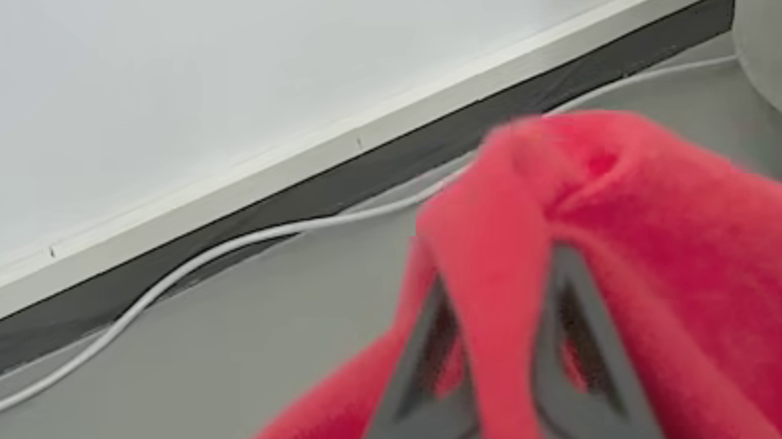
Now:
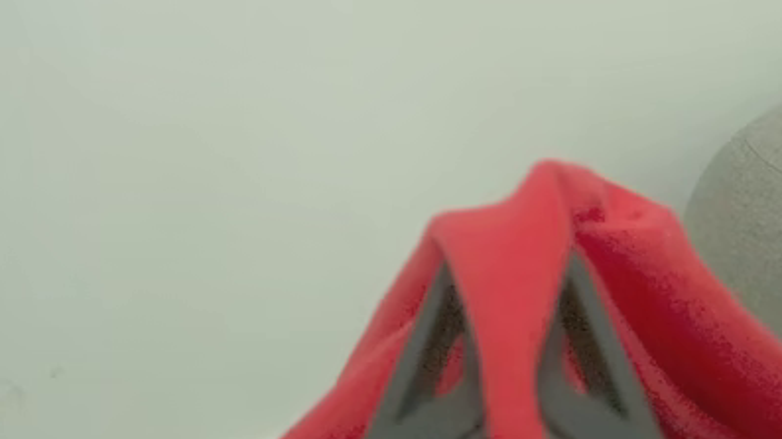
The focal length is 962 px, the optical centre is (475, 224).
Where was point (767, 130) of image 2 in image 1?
out of view
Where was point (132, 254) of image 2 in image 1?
out of view
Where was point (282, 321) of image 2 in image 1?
out of view
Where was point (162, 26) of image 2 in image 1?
out of view
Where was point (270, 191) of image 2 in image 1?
out of view
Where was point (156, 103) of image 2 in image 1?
out of view
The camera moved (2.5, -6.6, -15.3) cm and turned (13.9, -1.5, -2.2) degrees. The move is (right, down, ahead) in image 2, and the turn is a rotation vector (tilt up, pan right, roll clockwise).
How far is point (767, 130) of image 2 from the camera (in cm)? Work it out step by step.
Match in image 1: out of view, so can't triangulate
Estimated depth ≈ 59.5 cm
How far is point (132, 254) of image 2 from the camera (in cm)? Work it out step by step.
Match in image 1: out of view, so can't triangulate
Estimated depth ≈ 59.5 cm
